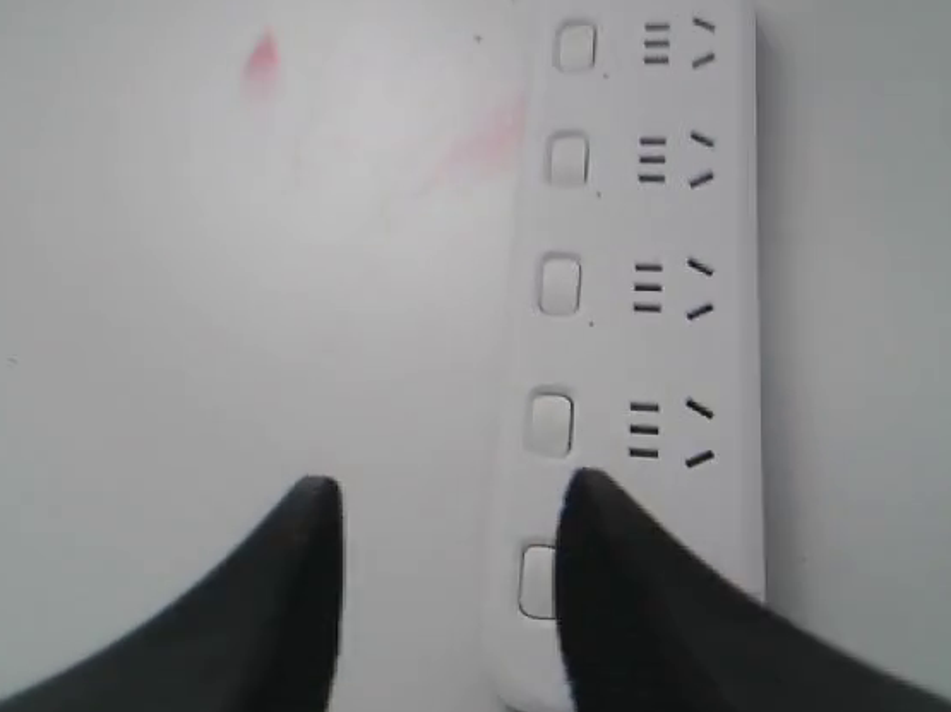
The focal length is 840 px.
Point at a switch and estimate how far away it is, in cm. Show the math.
Position in the image: (538, 560)
Endpoints: (537, 546), (537, 618)
Apparent size = 618 − 546 = 72 px
Physical size ≈ 1.7 cm
Distance = focal length × physical size ÷ apparent size = 840 × 1.7 ÷ 72 = 19.8 cm
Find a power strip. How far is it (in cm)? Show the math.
Position in the image: (634, 278)
Endpoints: (509, 345), (758, 345)
Apparent size = 758 − 509 = 249 px
Physical size ≈ 6.6 cm
Distance = focal length × physical size ÷ apparent size = 840 × 6.6 ÷ 249 = 22.3 cm
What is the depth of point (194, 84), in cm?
32.7
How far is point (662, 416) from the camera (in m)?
0.220
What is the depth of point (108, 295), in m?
0.301
